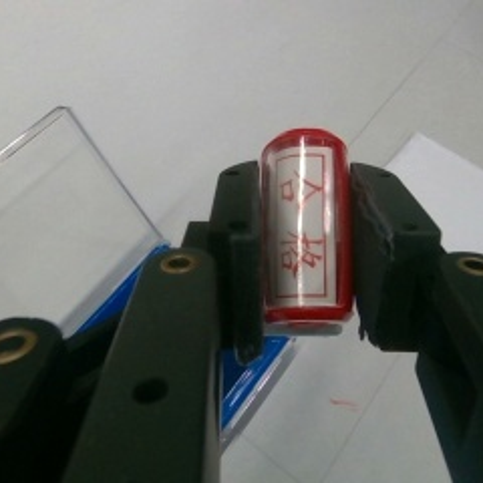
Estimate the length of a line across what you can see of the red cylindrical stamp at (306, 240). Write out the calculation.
Physical size ≈ 4.8 cm
Endpoints: (303, 129), (309, 326)
Size in pixels = sqrt((309 - 303)^2 + (326 - 129)^2) = 197 px
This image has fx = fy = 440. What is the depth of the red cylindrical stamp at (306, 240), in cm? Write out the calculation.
Distance = focal length * physical size / size in pixels = 440 * 4.8 / 197 = 10.7 cm
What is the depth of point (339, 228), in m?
0.104
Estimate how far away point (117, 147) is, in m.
0.275
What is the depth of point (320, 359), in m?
0.219
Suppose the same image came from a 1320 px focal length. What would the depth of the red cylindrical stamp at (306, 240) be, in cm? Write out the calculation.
Distance = focal length * physical size / size in pixels = 1320 * 4.8 / 197 = 32.2 cm
